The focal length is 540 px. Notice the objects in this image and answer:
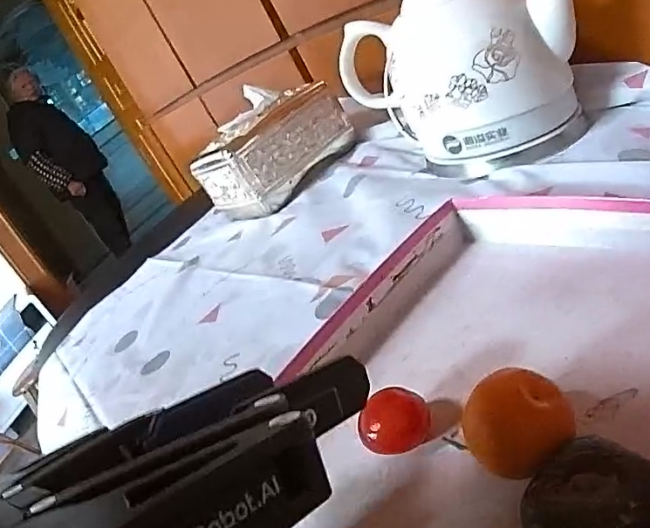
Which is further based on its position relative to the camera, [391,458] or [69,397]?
[69,397]

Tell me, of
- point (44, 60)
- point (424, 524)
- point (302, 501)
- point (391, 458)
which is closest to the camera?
point (302, 501)

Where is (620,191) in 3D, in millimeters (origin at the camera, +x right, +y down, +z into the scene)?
(178, -55, 299)

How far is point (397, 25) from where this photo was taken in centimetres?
42.2

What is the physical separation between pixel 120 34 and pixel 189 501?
4.453 feet

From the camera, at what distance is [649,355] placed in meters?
0.190

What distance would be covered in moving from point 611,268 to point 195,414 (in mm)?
207

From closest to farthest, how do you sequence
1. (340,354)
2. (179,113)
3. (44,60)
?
(340,354)
(179,113)
(44,60)

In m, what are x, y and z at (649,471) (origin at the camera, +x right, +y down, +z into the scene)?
(0.094, 0.057, 0.127)

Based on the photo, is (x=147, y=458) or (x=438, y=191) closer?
(x=147, y=458)

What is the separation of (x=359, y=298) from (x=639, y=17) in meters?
0.377

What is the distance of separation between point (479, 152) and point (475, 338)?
0.215 metres

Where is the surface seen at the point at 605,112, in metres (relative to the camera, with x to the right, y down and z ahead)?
(0.240, -0.154, 0.431)

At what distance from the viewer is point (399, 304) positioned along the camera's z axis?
0.996ft

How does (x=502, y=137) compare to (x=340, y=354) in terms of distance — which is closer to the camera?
(x=340, y=354)

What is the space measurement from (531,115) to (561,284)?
0.644 feet

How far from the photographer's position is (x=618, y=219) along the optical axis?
0.821ft

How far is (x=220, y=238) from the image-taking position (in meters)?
0.645

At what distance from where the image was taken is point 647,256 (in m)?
0.239

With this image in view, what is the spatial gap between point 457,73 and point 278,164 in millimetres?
270

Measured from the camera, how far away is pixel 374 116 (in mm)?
699

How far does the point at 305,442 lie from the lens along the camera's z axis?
0.098 meters

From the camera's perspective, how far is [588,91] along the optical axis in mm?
447
